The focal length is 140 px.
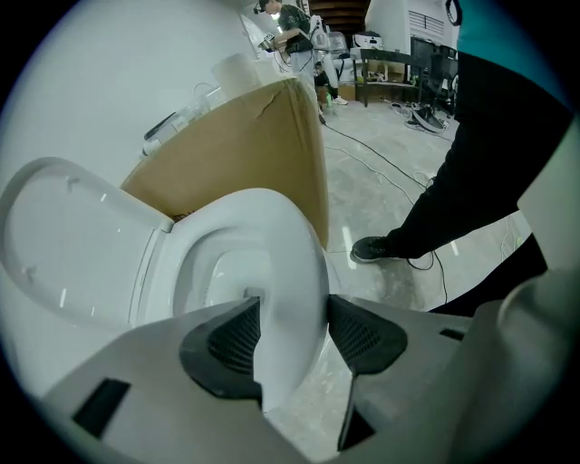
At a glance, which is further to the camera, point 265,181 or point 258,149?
point 265,181

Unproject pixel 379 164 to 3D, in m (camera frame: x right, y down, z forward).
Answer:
(0.651, -0.497, 0.861)

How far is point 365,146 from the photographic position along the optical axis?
1.00 meters

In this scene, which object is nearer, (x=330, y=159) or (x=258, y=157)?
(x=258, y=157)

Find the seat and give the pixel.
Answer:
(290, 244)

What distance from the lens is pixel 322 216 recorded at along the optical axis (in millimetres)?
420

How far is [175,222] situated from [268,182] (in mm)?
404

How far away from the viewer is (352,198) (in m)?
0.78

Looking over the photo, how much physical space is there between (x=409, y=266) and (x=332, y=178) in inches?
28.04

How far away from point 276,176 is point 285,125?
0.10 m

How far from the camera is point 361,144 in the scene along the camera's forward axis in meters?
1.02

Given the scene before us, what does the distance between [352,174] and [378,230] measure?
0.46 meters

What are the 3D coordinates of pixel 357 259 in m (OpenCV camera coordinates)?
(0.312, 0.136, 0.608)

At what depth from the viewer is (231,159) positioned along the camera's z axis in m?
0.23

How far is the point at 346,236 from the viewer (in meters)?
0.68

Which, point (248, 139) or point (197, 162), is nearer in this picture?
point (248, 139)

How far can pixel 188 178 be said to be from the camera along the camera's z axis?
0.882 feet

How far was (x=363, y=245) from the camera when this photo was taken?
58.2cm
